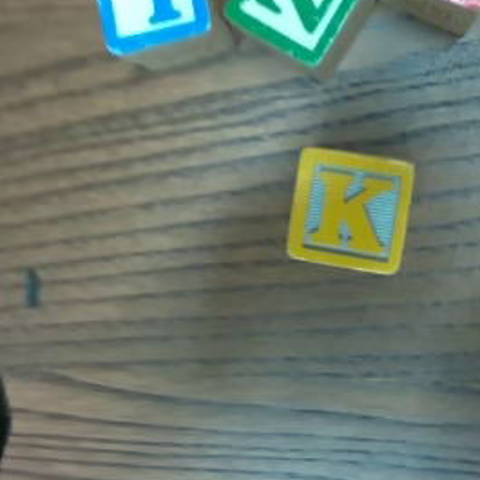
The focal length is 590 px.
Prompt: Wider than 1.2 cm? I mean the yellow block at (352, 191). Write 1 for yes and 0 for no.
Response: 1

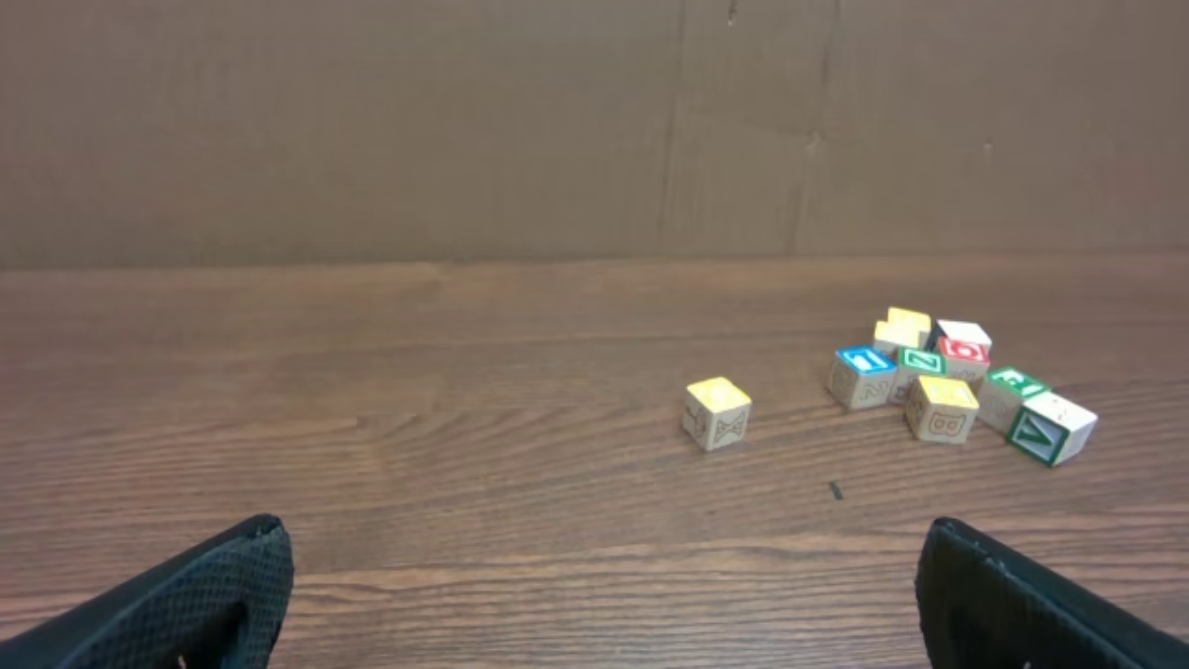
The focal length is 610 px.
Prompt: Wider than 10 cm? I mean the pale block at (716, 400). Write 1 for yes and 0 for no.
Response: 0

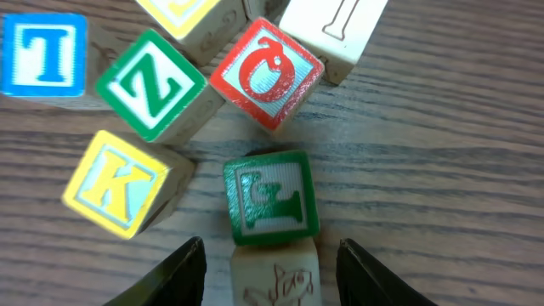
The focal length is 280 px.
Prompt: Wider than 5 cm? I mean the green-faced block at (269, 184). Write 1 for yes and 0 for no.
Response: 0

